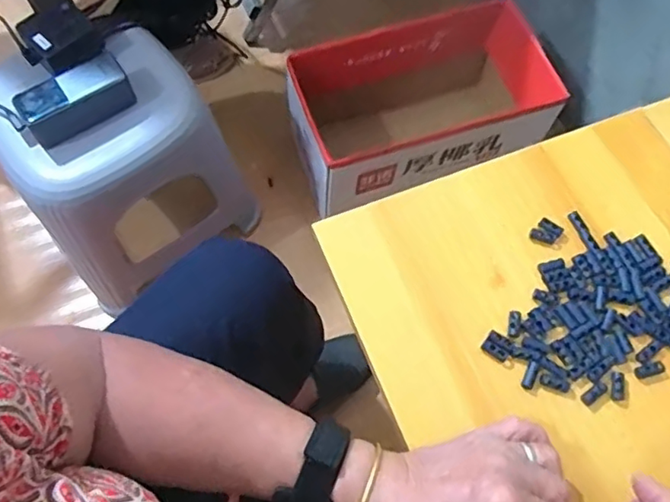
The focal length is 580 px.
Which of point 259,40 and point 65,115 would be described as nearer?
point 65,115

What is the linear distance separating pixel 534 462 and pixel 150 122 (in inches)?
22.33

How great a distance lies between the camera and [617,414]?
0.381 metres

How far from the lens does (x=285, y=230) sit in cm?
96.1

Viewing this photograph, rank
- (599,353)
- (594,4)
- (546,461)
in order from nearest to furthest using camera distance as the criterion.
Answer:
(546,461)
(599,353)
(594,4)

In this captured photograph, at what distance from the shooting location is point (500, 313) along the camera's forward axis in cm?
40.9

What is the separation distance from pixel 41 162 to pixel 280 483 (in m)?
0.522

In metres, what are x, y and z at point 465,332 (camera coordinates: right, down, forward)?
(0.091, 0.057, 0.406)

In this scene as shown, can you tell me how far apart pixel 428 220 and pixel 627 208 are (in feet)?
0.486

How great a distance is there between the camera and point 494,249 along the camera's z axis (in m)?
0.427

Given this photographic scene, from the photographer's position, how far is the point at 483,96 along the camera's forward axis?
101.4 centimetres

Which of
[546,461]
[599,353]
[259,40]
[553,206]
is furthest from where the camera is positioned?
[259,40]

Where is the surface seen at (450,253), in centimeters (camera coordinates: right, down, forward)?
(8.4, 0.2, 42.6)

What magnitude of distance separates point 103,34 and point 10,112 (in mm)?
154

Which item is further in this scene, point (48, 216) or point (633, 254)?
point (48, 216)

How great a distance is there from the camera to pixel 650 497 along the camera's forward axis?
1.029ft

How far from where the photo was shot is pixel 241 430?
0.326 meters

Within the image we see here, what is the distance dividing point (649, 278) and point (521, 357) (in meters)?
0.111

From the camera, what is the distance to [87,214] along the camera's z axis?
697 mm

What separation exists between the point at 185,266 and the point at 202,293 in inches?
1.03

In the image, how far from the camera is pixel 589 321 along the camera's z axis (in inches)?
15.80

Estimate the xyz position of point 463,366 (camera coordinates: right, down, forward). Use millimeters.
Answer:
(88, 80, 398)
